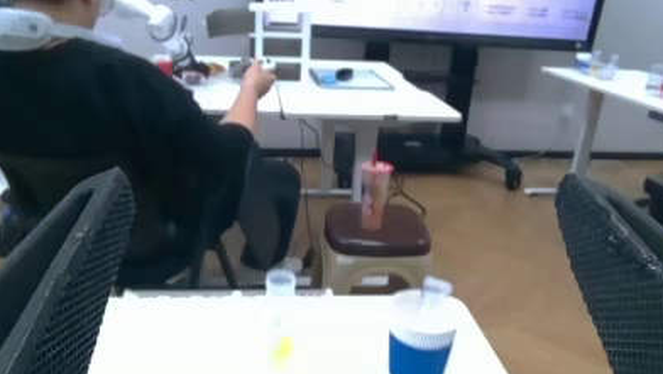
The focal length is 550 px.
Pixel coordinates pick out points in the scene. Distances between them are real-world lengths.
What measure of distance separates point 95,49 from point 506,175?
2.605m

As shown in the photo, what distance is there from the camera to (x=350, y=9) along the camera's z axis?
9.835 feet

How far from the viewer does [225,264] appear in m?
1.618

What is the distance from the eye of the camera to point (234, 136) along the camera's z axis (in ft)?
4.236

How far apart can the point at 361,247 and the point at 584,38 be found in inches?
94.37

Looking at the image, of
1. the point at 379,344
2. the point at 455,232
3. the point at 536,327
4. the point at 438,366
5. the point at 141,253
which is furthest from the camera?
the point at 455,232

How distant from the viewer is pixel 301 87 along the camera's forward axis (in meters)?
2.116

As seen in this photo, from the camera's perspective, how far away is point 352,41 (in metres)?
3.230

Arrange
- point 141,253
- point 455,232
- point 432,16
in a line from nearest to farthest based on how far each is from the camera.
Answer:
point 141,253 → point 455,232 → point 432,16

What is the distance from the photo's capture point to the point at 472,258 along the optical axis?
2418 mm

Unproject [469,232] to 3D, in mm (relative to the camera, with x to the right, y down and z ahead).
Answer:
(656, 220, 2658)

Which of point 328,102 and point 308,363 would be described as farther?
point 328,102

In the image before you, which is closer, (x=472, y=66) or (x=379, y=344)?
(x=379, y=344)

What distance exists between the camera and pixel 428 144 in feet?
11.207

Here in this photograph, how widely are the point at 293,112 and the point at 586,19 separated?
7.119 ft

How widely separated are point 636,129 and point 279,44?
2.829 metres

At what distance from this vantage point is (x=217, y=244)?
60.73 inches

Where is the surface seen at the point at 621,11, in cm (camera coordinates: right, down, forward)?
(168.2, -102.0, 331.2)

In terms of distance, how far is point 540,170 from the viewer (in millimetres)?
3596

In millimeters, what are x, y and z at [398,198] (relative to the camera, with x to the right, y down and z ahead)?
(358, 66, 3001)

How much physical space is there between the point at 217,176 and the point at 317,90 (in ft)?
2.869

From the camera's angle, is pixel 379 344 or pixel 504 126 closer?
pixel 379 344

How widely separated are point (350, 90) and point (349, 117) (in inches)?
13.58
